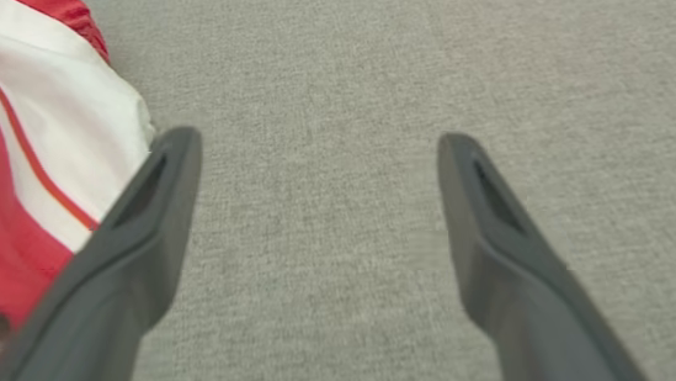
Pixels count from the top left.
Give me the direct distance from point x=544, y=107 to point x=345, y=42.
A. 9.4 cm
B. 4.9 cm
A. 9.4 cm
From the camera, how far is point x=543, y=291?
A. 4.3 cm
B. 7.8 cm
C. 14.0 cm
B. 7.8 cm
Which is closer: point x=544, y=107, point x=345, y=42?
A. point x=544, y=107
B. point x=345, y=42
A. point x=544, y=107
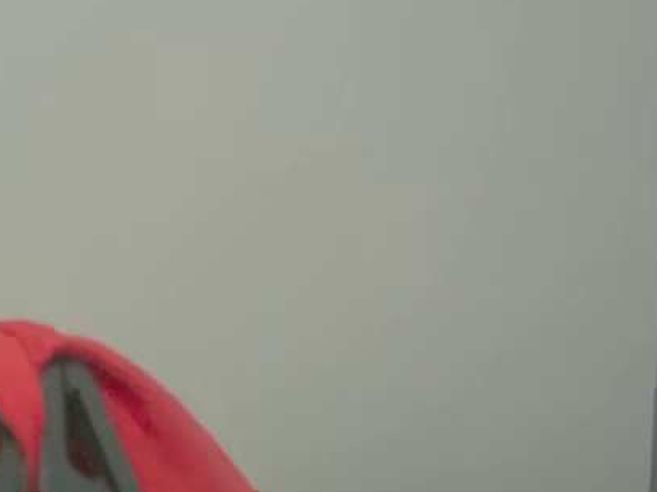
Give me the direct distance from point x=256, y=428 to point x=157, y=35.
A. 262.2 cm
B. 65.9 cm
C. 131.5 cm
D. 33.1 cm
D. 33.1 cm
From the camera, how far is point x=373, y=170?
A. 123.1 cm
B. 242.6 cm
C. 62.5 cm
C. 62.5 cm
